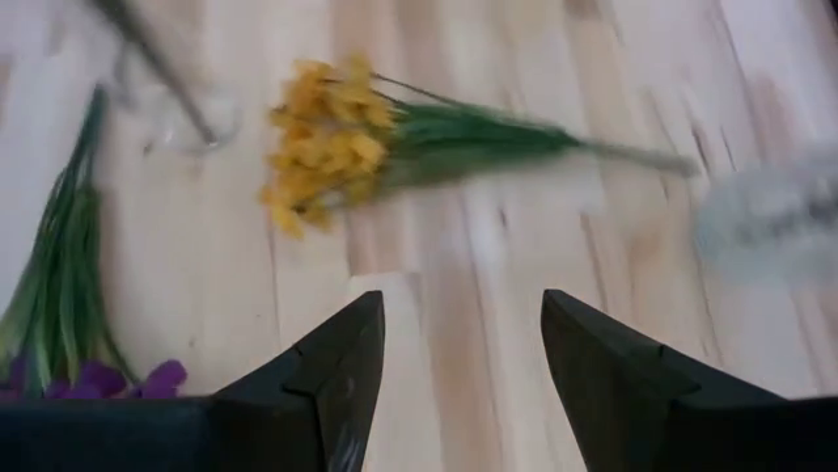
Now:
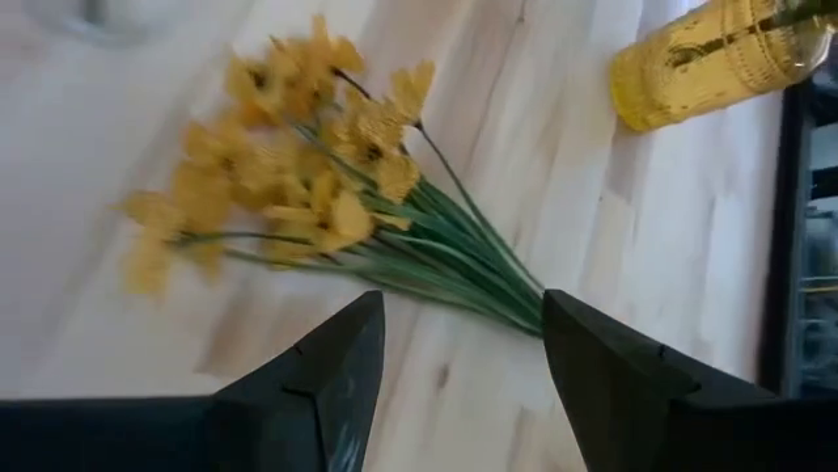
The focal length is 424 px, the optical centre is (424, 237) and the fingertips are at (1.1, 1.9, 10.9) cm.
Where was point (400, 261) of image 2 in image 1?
[422, 159]
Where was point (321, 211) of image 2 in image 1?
[349, 153]
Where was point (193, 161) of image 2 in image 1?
[281, 172]
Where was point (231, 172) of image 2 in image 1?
[300, 165]
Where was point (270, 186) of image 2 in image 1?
[319, 158]
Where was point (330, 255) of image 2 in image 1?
[377, 180]
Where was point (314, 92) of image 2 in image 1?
[316, 99]
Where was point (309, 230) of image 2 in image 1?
[353, 167]
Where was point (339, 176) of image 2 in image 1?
[350, 130]
